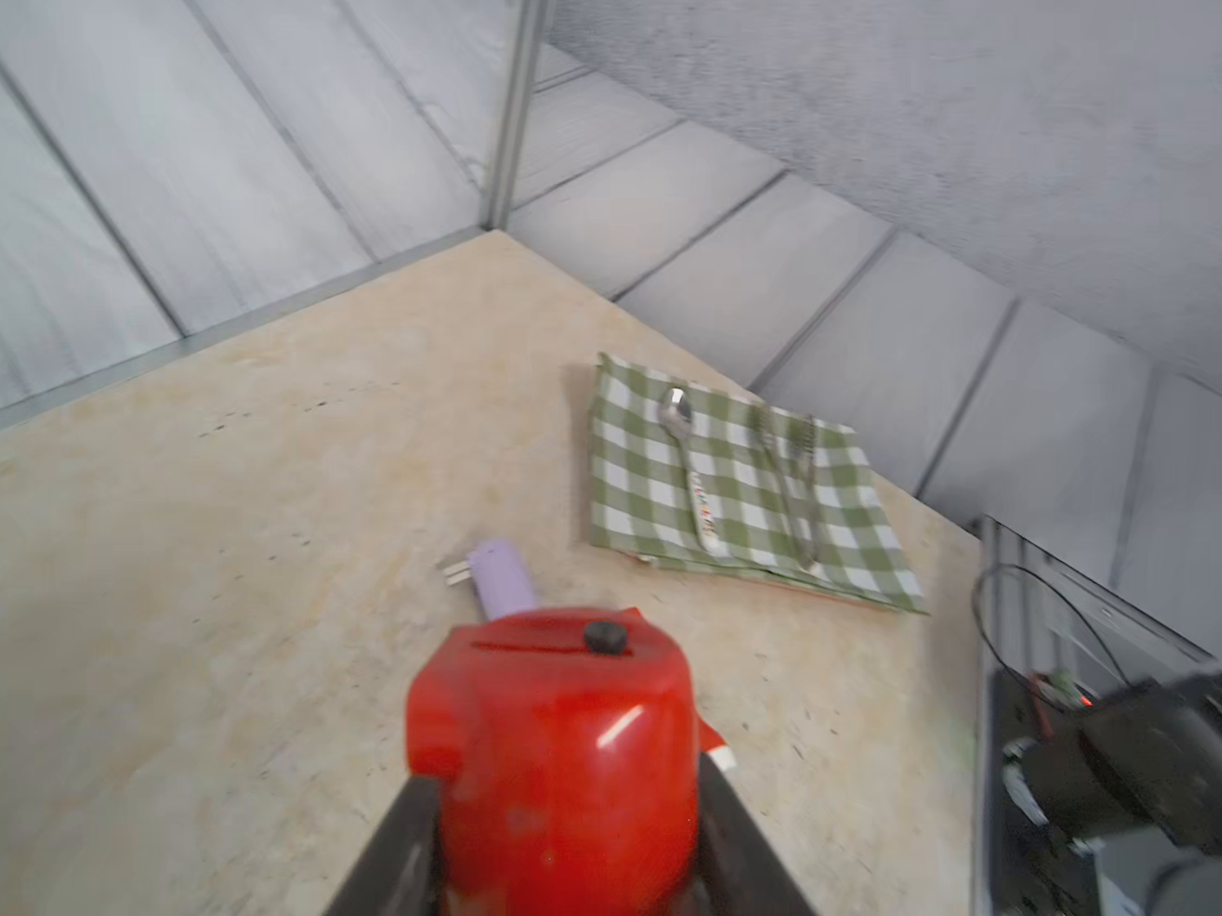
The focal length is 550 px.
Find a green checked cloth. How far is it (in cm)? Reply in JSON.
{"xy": [642, 519], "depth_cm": 46.0}
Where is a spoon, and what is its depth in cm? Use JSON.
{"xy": [675, 413], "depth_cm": 53.7}
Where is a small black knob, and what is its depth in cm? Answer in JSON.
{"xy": [605, 635], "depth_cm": 7.8}
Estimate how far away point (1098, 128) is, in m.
0.445
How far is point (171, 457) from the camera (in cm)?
39.3
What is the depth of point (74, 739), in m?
0.279
